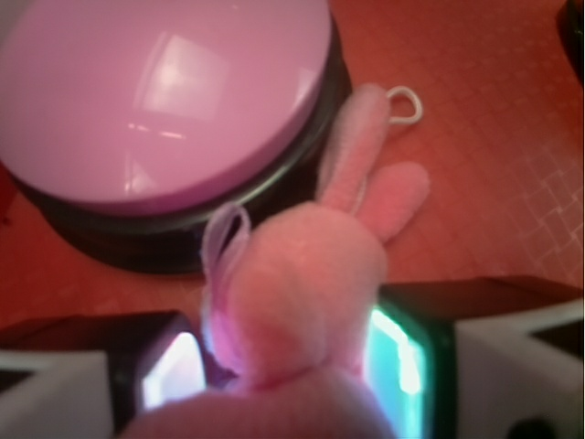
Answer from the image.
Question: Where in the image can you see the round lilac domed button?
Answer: x=161, y=91

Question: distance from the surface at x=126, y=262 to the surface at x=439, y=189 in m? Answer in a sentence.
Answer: It comes to 0.078 m.

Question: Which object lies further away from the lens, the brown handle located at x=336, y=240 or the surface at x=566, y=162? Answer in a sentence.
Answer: I can't spot any brown handle.

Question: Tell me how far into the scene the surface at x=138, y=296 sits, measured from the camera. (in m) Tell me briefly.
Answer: Looks like 0.073 m.

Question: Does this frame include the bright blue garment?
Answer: No.

